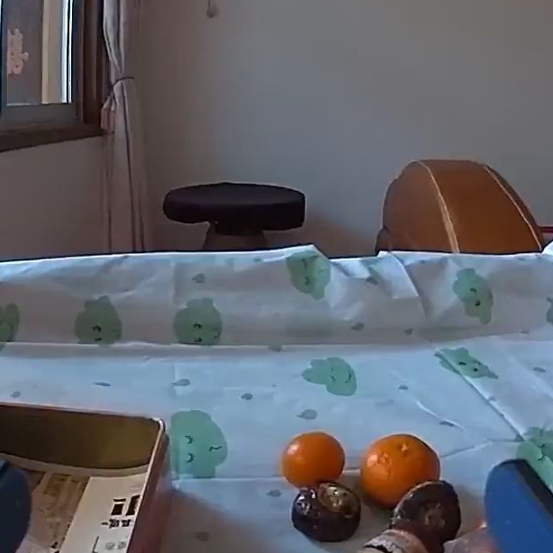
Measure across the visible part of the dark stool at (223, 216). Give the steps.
Actual span ≈ 55.4 cm
Endpoints: (166, 216), (303, 216)
Span in pixels = 303 − 166 = 137 px
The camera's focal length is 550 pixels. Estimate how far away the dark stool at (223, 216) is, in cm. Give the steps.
Distance from the camera = focal length × actual span ÷ span in pixels = 550 × 55.4 ÷ 137 = 222.4 cm
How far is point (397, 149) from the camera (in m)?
2.455
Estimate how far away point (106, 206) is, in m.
2.421
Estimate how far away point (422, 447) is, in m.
0.298
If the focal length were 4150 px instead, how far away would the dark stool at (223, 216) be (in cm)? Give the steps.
Distance from the camera = focal length × actual span ÷ span in pixels = 4150 × 55.4 ÷ 137 = 1678.2 cm
